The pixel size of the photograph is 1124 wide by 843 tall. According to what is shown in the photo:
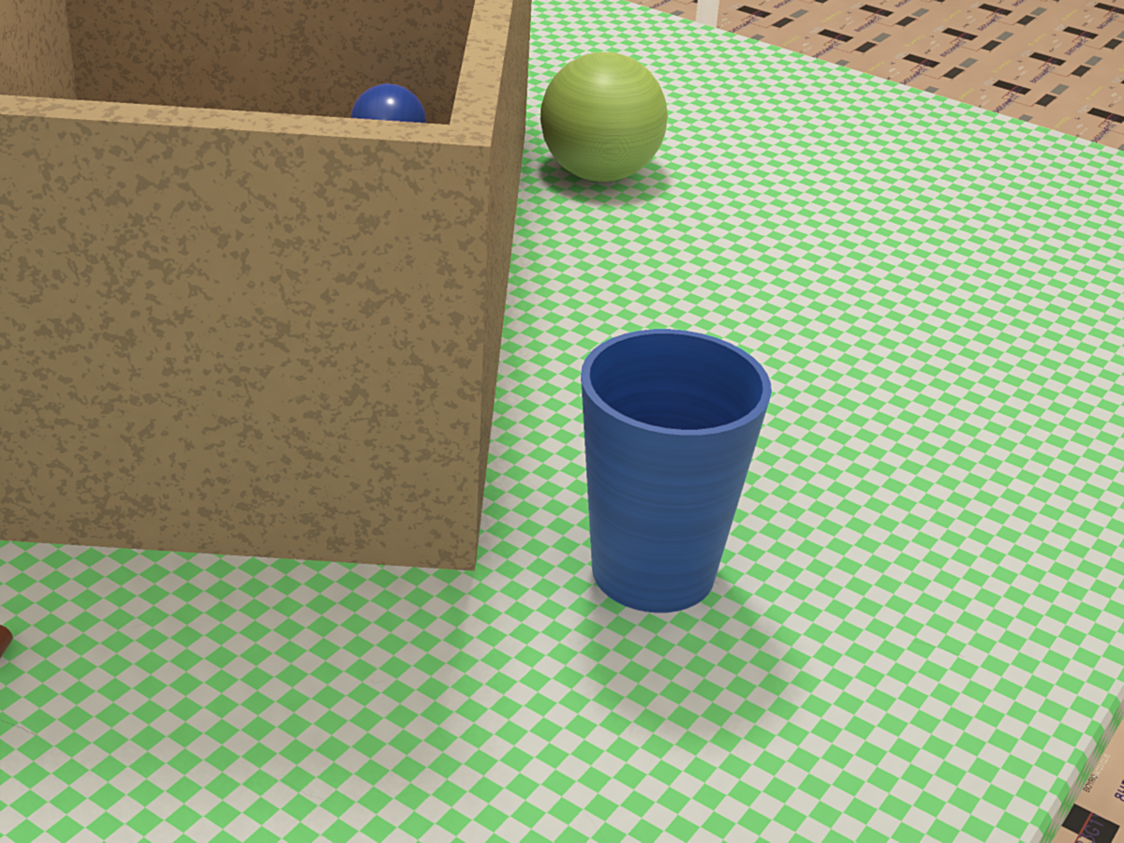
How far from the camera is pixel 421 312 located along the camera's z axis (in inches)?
20.78

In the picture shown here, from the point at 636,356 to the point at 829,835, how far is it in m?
0.177

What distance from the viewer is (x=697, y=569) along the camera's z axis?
0.567 m

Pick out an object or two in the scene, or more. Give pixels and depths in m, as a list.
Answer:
- ball [603,116]: 0.810 m

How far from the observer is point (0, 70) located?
76.3 centimetres

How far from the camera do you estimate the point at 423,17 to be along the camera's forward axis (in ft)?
2.794

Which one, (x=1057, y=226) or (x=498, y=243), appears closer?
(x=498, y=243)

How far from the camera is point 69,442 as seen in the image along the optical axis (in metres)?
0.563

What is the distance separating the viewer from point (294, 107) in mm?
883

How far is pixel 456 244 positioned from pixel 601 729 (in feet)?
0.542

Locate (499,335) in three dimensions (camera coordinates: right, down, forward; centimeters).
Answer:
(-2.7, -3.7, 69.4)

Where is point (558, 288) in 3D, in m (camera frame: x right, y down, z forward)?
(-0.002, -0.063, 0.762)

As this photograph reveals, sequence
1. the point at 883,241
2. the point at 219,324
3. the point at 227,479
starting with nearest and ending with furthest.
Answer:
the point at 219,324, the point at 227,479, the point at 883,241

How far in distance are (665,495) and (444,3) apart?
405 millimetres

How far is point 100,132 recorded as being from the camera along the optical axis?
49.4cm

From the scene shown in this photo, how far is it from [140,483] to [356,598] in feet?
0.284

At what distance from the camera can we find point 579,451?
0.655 metres

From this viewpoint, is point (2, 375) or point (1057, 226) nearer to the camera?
point (2, 375)
